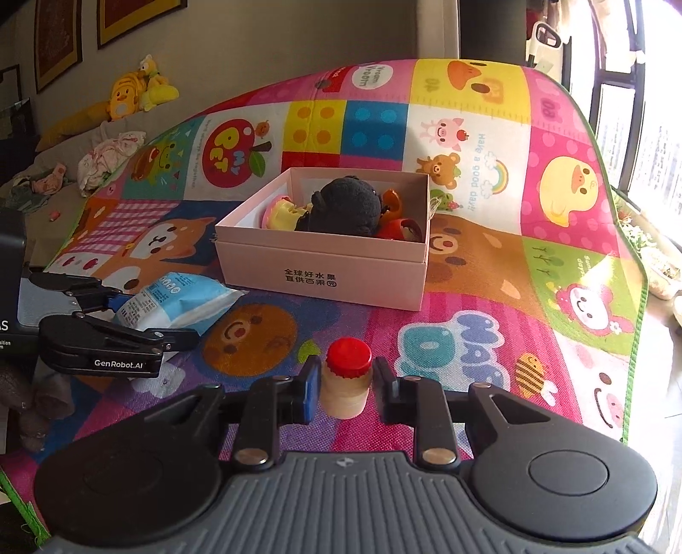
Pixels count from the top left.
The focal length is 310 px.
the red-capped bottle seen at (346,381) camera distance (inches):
5
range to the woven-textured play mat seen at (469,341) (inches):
10
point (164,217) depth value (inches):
19
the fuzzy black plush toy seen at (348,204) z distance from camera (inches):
12
